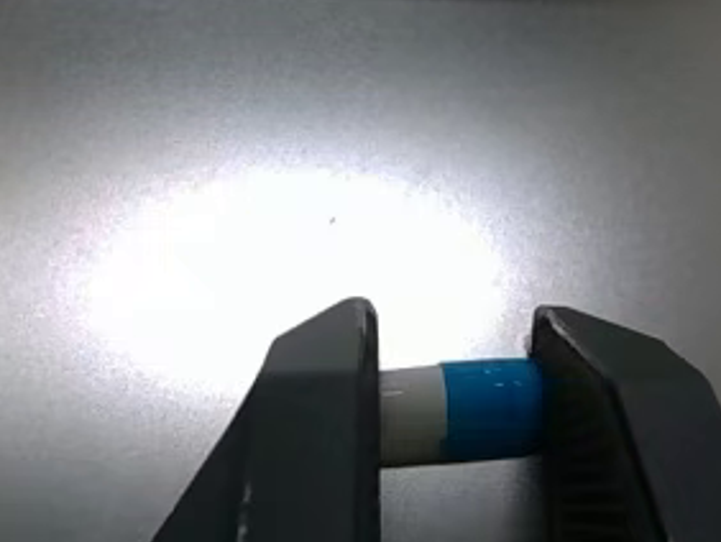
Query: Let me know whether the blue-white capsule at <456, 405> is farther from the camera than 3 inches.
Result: Yes.
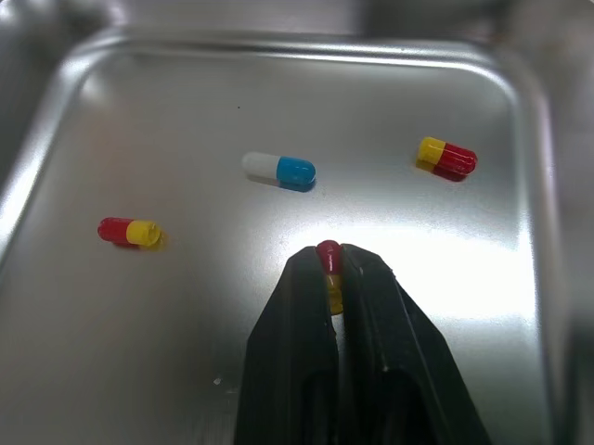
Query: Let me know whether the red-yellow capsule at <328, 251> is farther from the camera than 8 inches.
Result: No.
